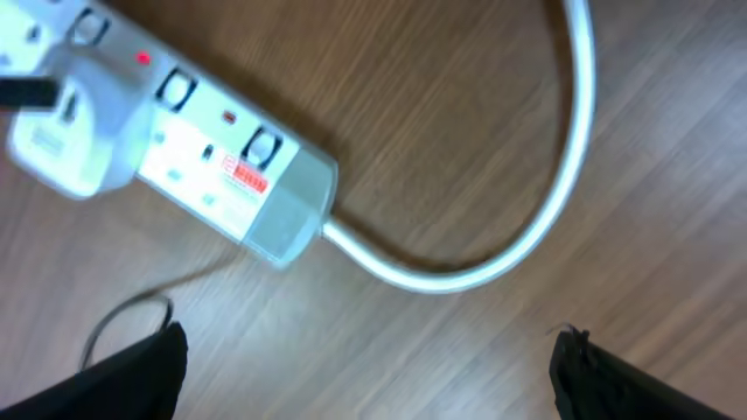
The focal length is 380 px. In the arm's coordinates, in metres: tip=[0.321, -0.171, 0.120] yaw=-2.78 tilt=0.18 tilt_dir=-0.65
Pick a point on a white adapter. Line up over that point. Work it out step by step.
White adapter: at (78, 145)
Where the gripper would land: (393, 206)
Gap right in the image ≈ -0.144 m
Gap up in the image ≈ 0.041 m
Image right, in the arm's axes = (cos(yaw), sin(yaw)) = (cos(-2.78), sin(-2.78)) = (-0.935, -0.354)
Image up, in the arm's axes = (-sin(yaw), cos(yaw)) = (0.354, -0.935)
Move = gap right · image right + gap up · image up = -0.144 · (-0.935, -0.354) + 0.041 · (0.354, -0.935) = (0.149, 0.013) m
Goal = tip + move = (0.321, -0.171) + (0.149, 0.013) = (0.470, -0.158) m
Length of the move = √(0.149² + 0.013²) = 0.150 m
Lined up before moving (within 0.02 m)? 0.150 ≥ 0.02, so no
